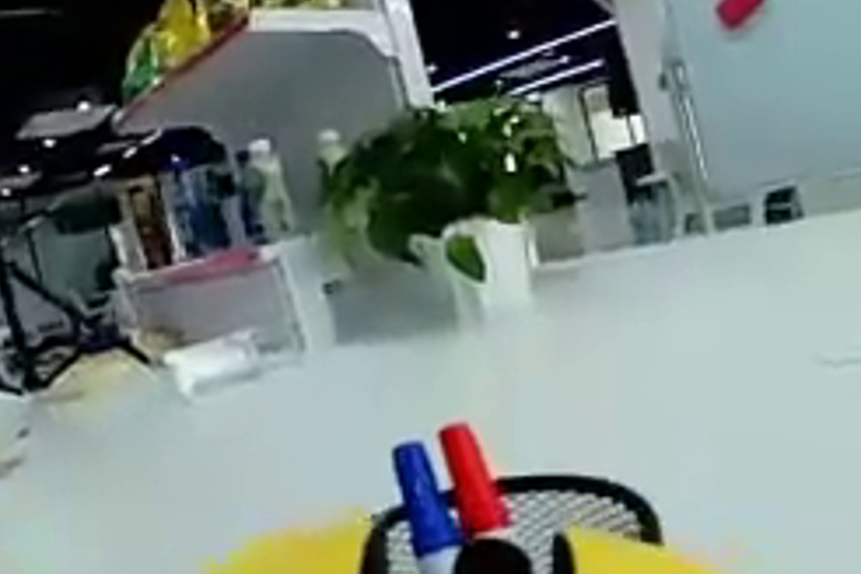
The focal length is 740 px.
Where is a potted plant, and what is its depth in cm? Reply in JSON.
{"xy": [446, 187], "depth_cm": 94.9}
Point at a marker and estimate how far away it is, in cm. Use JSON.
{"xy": [435, 537], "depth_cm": 17.5}
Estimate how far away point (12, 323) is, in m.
1.026
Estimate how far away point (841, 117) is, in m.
1.203
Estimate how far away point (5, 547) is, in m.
0.428
